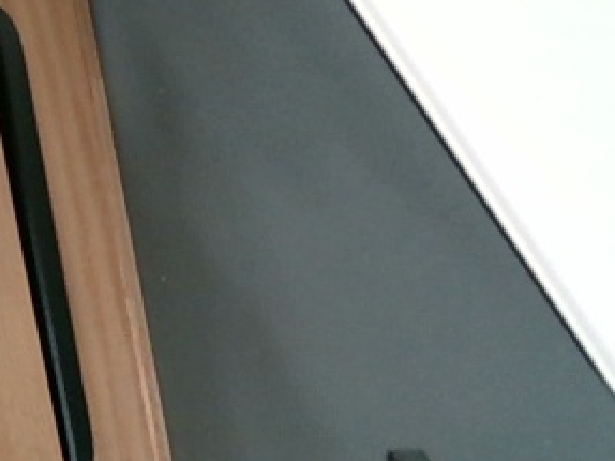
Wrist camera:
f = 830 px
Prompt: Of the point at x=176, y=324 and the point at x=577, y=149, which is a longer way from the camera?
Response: The point at x=176, y=324

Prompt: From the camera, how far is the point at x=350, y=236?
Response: 36.5 centimeters

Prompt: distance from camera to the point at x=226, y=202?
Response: 37.4 centimeters

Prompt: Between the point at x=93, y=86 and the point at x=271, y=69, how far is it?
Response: 8.2 centimeters

